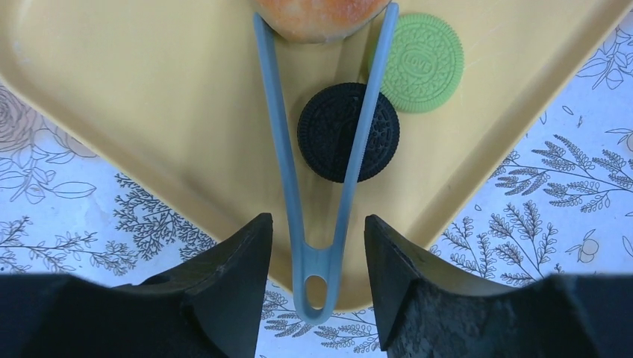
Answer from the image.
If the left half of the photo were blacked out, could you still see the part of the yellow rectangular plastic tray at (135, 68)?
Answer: no
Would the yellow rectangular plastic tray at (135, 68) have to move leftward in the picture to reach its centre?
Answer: no
